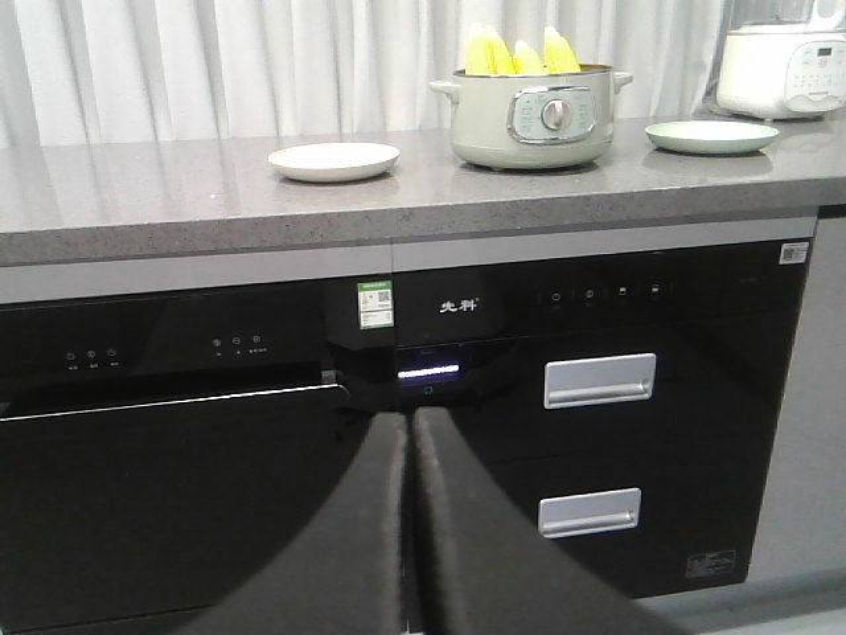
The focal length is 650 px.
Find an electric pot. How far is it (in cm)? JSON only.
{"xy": [524, 122], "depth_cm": 89.8}
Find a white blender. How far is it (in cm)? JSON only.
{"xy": [783, 72], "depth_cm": 126.3}
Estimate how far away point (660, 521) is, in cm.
108.0
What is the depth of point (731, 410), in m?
1.011
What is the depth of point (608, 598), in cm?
6.4
